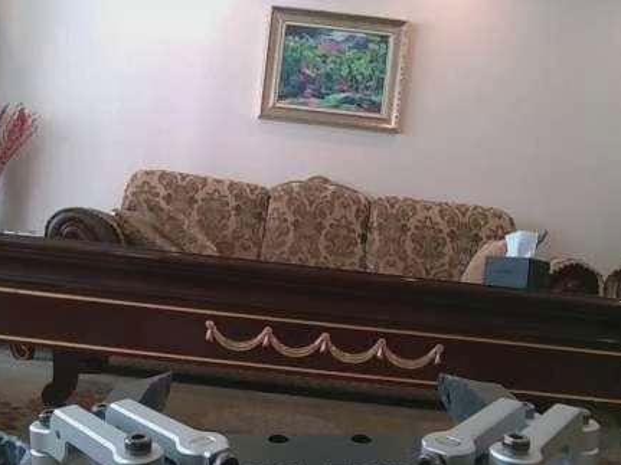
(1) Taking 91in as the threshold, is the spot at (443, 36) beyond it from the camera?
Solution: yes
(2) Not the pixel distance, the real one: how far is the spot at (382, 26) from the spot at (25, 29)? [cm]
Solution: approximately 203.5cm
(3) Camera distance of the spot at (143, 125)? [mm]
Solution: approximately 3160mm
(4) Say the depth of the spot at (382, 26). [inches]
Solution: approximately 128.0in
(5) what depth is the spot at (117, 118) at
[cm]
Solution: approximately 315.5cm
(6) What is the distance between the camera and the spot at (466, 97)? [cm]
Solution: approximately 326.6cm
